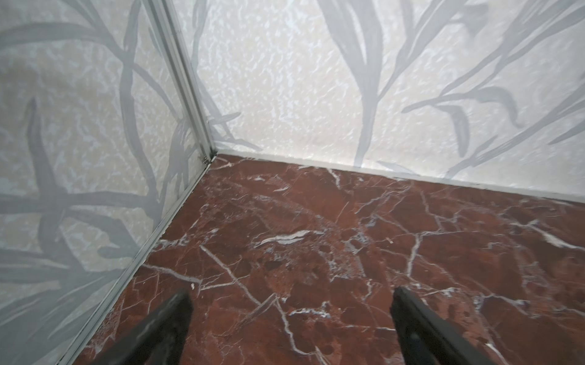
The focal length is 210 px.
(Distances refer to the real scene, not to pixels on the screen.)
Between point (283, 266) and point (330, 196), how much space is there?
0.167m

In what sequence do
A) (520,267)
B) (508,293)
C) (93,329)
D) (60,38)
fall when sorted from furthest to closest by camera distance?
(520,267) > (508,293) > (93,329) > (60,38)

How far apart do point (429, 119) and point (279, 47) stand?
0.318m

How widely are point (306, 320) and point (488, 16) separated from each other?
18.94 inches

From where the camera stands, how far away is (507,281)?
0.312 meters

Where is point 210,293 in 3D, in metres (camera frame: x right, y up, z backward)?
(-0.120, -0.151, -0.301)

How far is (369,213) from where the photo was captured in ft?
1.300

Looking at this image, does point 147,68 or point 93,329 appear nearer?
point 93,329

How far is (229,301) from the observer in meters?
0.294

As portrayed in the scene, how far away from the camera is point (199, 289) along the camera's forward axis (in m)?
0.304

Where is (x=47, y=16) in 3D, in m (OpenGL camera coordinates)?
(-0.282, 0.179, -0.235)

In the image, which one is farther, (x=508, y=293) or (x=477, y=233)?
(x=477, y=233)

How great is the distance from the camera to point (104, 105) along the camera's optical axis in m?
0.307

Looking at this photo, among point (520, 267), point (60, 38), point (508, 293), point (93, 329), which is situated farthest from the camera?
point (520, 267)

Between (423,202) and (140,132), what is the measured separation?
0.550 meters

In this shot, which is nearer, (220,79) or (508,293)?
(508,293)

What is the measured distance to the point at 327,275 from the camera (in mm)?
318

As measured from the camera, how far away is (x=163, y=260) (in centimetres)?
33.4

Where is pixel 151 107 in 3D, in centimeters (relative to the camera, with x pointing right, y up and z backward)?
(-26.4, 13.2, -38.5)

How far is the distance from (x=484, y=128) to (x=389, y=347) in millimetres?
410

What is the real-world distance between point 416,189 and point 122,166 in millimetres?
556

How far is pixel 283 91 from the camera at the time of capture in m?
0.429

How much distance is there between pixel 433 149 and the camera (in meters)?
0.447
